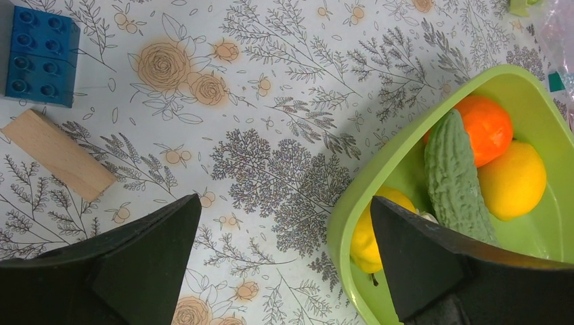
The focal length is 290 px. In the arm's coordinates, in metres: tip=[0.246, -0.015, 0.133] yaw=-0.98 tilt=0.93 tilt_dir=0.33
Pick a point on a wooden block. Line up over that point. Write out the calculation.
Wooden block: pixel (57, 153)
Where the gripper would land: (242, 187)
Gap right in the picture ≈ -0.139 m
Gap up in the picture ≈ 0.028 m
Picture right, in the arm's axes = (cos(yaw), sin(yaw)) = (cos(-0.98), sin(-0.98)) = (0.557, -0.830)
Picture up, in the arm's axes = (-sin(yaw), cos(yaw)) = (0.830, 0.557)
Move = gap right × picture right + gap up × picture up = -0.139 × (0.557, -0.830) + 0.028 × (0.830, 0.557) = (-0.054, 0.131) m
Goal = tip + move = (0.246, -0.015) + (-0.054, 0.131) = (0.192, 0.116) m
Distance to move = √((-0.054)² + 0.131²) = 0.142 m
Lined up to begin with (within 0.02 m)? 0.142 ≥ 0.02, so no
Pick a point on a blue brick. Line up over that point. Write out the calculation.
Blue brick: pixel (36, 57)
Where the gripper would land: (242, 187)
Gap right in the picture ≈ -0.149 m
Gap up in the picture ≈ 0.095 m
Picture right, in the arm's axes = (cos(yaw), sin(yaw)) = (cos(-0.98), sin(-0.98)) = (0.557, -0.830)
Picture up, in the arm's axes = (-sin(yaw), cos(yaw)) = (0.830, 0.557)
Move = gap right × picture right + gap up × picture up = -0.149 × (0.557, -0.830) + 0.095 × (0.830, 0.557) = (-0.004, 0.177) m
Goal = tip + move = (0.246, -0.015) + (-0.004, 0.177) = (0.242, 0.162) m
Distance to move = √((-0.004)² + 0.177²) = 0.177 m
Lined up to begin with (within 0.02 m)? 0.177 ≥ 0.02, so no
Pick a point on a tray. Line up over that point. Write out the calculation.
Tray: pixel (352, 196)
Where the gripper would land: (242, 187)
Gap right in the picture ≈ 0.077 m
Gap up in the picture ≈ -0.005 m
Picture right, in the arm's axes = (cos(yaw), sin(yaw)) = (cos(-0.98), sin(-0.98)) = (0.557, -0.830)
Picture up, in the arm's axes = (-sin(yaw), cos(yaw)) = (0.830, 0.557)
Move = gap right × picture right + gap up × picture up = 0.077 × (0.557, -0.830) + (-0.005) × (0.830, 0.557) = (0.039, -0.067) m
Goal = tip + move = (0.246, -0.015) + (0.039, -0.067) = (0.285, -0.082) m
Distance to move = √(0.039² + (-0.067)²) = 0.078 m
Lined up to begin with (within 0.02 m)? 0.078 ≥ 0.02, so no
